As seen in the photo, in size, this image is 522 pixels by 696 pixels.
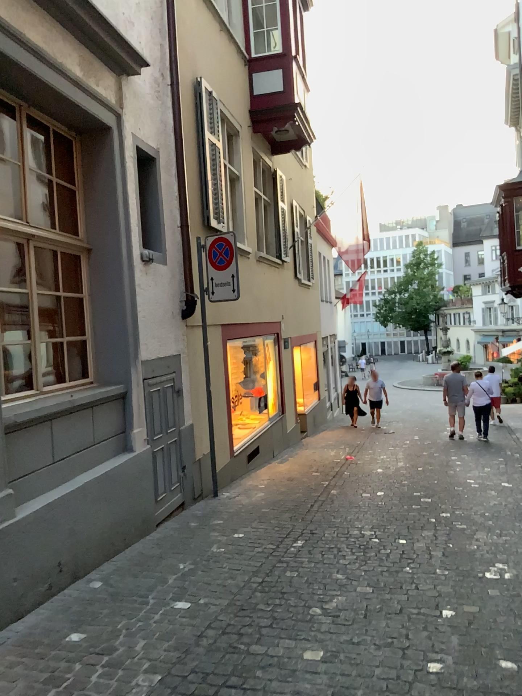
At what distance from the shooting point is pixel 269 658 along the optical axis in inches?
118

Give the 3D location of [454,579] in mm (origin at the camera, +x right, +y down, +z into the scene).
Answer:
(1340, 1647, 4004)

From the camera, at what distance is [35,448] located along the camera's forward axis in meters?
3.88

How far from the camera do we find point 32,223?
15.4 feet

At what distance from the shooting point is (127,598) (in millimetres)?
3809

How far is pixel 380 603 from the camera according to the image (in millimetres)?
3607

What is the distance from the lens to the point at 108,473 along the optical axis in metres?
4.67

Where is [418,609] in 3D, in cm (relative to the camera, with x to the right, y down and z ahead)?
(96, 163, 352)

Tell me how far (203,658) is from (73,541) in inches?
59.4

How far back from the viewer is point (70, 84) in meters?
4.42

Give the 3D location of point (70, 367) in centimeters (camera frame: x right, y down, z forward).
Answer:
(-161, 23, 493)

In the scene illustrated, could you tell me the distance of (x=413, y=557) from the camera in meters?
4.44

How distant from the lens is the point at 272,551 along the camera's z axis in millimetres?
4691

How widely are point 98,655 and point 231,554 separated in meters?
1.72

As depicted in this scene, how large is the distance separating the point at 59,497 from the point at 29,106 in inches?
119
